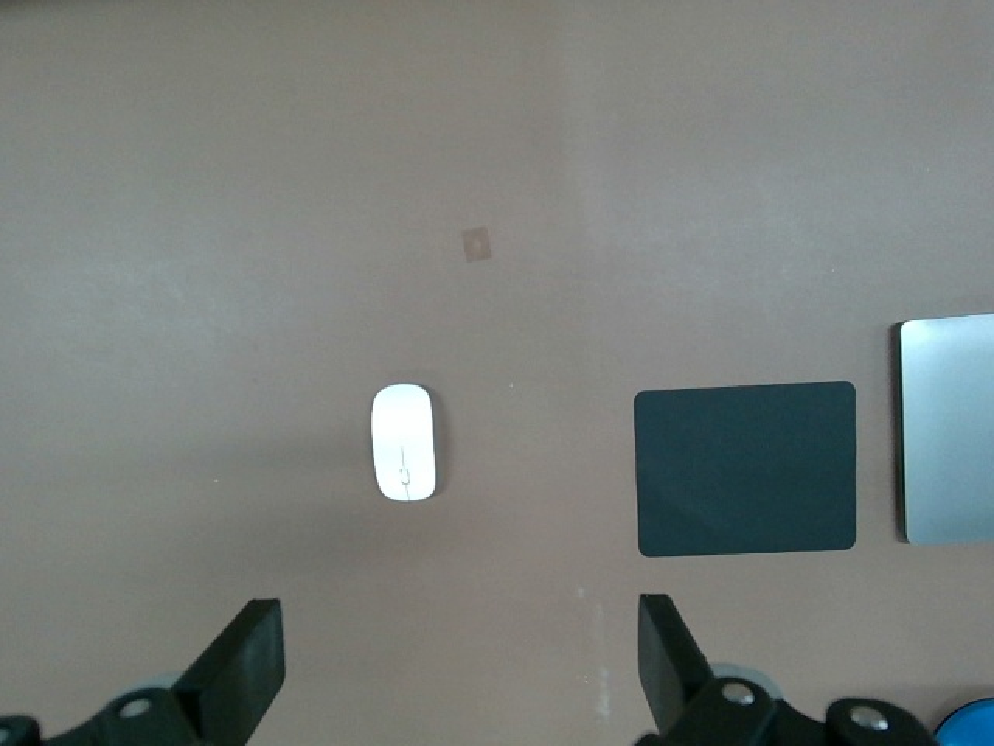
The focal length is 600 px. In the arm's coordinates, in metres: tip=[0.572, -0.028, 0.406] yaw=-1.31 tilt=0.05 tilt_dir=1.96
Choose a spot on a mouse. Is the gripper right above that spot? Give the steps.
Mouse: at (401, 404)
Spot straight below the gripper: (515, 403)
Gap right in the picture: about -0.107 m
Gap up in the picture: about 0.001 m
Picture right, in the arm's axes = (cos(yaw), sin(yaw)) = (cos(-1.31), sin(-1.31)) = (0.258, -0.966)
Picture up, in the arm's axes = (-sin(yaw), cos(yaw)) = (0.966, 0.258)
Move = gap right * picture right + gap up * picture up = -0.107 * (0.258, -0.966) + 0.001 * (0.966, 0.258) = (-0.027, 0.104) m
Target = tip + move = (0.572, -0.028) + (-0.027, 0.104) = (0.545, 0.076) m
Length of the move = sqrt((-0.027)^2 + 0.104^2) = 0.107 m
Lined up (within 0.02 m)? 0.107 >= 0.02, so no
